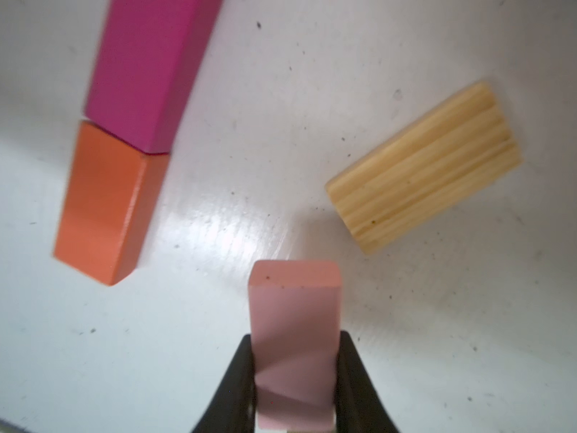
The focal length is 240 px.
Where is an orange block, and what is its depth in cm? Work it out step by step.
Location: (104, 209)
Opposite edges: (83, 273), (125, 143)
Size in pixels = √((125 − 83)² + (273 − 143)²) = 137 px
Real size ≈ 5.9 cm
Distance = focal length × real size / size in pixels = 240 × 5.9 / 137 = 10.3 cm
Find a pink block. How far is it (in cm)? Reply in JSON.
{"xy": [295, 311], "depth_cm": 7.5}
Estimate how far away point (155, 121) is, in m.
0.091
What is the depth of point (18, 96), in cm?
10.5
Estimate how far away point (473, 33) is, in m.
0.089
